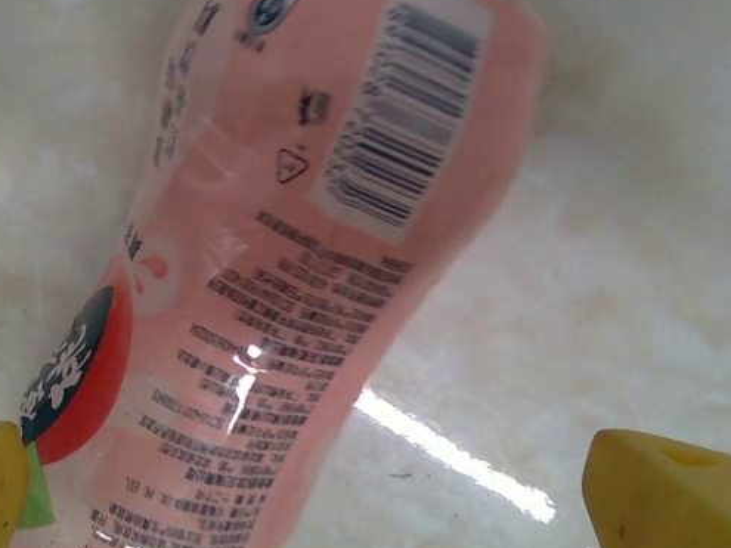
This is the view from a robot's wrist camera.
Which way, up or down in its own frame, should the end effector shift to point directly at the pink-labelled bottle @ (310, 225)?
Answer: up
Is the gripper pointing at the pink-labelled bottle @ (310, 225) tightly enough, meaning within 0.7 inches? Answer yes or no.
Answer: no
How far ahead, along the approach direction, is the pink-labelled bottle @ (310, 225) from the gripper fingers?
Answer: 1.2 centimeters
